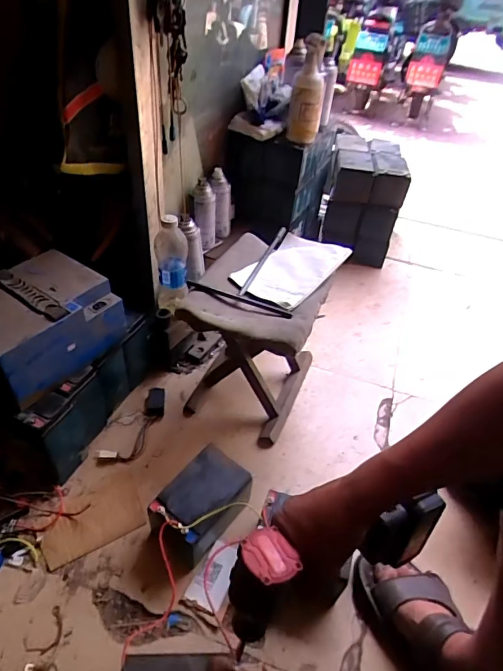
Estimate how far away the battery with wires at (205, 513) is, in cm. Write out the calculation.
Opposite edges: (241, 466), (171, 549)
True size: about 18.0 cm
Apparent size = sqrt((241 - 171)^2 + (549 - 466)^2) = 109 px
Focal length: about 440 px
Depth = focal length * true size / apparent size = 440 * 18.0 / 109 = 72.7 cm
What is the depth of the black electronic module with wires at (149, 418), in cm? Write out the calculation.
Opposite edges: (164, 388), (100, 464)
True size: about 19.9 cm
Apparent size = sqrt((164 - 100)^2 + (464 - 388)^2) = 99 px
Depth = focal length * true size / apparent size = 440 * 19.9 / 99 = 88.4 cm
